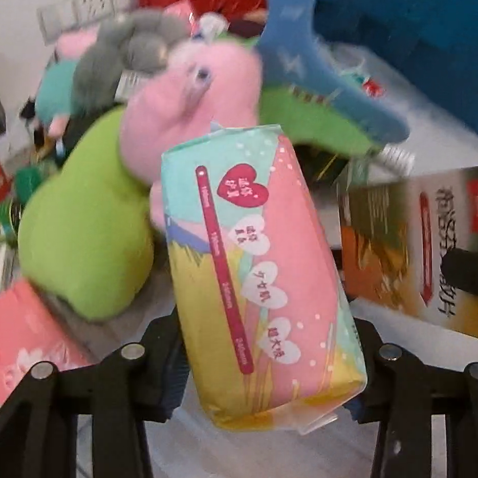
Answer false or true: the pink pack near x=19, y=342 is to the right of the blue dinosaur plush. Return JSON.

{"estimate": "false"}

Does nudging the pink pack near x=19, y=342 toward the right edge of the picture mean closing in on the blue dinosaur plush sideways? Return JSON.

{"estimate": "yes"}

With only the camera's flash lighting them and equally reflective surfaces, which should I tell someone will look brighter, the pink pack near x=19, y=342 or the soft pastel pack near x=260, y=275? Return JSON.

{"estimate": "the soft pastel pack"}

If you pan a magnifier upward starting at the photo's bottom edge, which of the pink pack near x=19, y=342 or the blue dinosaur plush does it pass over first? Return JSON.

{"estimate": "the pink pack"}

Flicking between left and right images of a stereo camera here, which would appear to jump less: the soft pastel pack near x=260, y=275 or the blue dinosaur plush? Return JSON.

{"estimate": "the blue dinosaur plush"}

